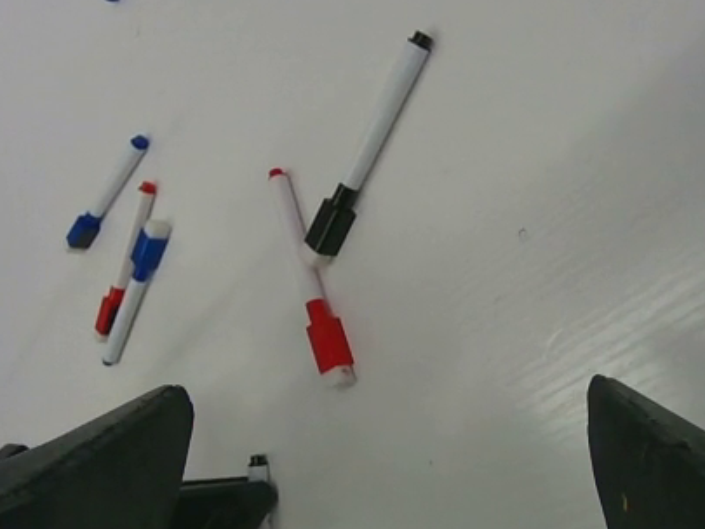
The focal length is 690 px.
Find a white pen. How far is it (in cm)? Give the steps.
Position in the image: (331, 223)
Edges: (315, 258), (421, 33)
Size in the image = √((421 − 315)² + (258 − 33)²) = 249 px
Actual size ≈ 10.6 cm
Depth = focal length × actual size ÷ size in the image = 690 × 10.6 ÷ 249 = 29.4 cm
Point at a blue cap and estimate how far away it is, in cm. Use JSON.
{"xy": [84, 232], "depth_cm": 45.7}
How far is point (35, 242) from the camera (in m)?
0.527
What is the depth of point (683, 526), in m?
0.097
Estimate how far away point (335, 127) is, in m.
0.317
